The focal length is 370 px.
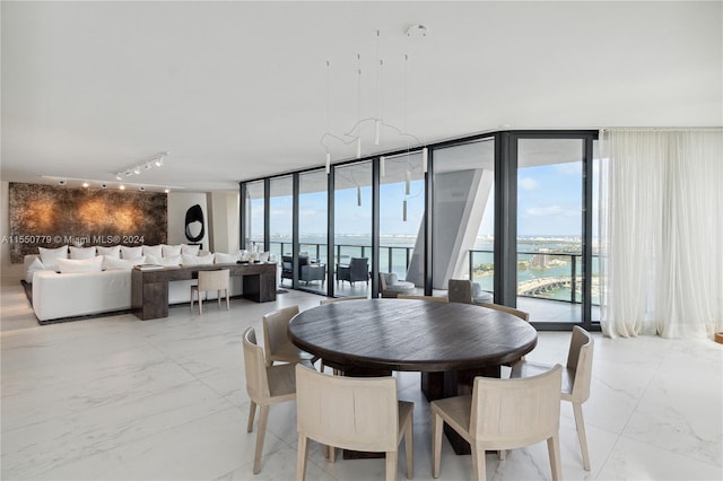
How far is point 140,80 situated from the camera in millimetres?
3309

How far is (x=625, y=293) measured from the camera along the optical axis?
15.4 ft

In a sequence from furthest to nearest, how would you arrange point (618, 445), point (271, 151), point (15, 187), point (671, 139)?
point (15, 187)
point (271, 151)
point (671, 139)
point (618, 445)

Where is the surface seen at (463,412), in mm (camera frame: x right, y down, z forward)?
(516, 869, 1872)

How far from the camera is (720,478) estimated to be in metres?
2.02

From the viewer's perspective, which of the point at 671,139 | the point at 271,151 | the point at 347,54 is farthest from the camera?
the point at 271,151

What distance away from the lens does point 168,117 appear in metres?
4.43

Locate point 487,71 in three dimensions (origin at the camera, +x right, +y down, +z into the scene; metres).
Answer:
(1.05, -1.40, 3.09)

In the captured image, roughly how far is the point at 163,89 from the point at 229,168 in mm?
4628

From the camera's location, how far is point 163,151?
632 cm

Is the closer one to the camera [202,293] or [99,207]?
[202,293]

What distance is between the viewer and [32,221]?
33.7 ft

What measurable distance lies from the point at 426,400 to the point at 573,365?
1.09 m

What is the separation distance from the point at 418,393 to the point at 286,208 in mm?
6574

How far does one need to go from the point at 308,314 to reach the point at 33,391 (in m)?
2.44

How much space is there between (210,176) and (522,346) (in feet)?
28.9

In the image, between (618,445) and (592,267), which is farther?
(592,267)

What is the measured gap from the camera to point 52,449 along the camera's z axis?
7.35 feet

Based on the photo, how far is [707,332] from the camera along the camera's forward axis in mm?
4676

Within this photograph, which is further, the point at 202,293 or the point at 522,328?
the point at 202,293

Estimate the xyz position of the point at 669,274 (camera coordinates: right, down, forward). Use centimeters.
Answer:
(390, 44, 470)

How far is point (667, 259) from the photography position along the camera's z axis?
471cm

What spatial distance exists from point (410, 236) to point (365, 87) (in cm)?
339
